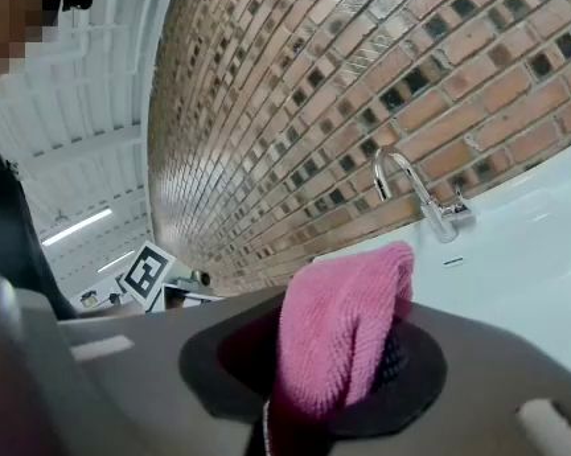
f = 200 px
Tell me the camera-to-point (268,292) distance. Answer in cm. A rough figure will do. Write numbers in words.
ten centimetres
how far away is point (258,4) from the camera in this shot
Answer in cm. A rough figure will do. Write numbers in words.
forty centimetres
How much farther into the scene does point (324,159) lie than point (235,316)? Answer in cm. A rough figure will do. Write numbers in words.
forty-eight centimetres
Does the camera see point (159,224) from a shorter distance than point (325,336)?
no
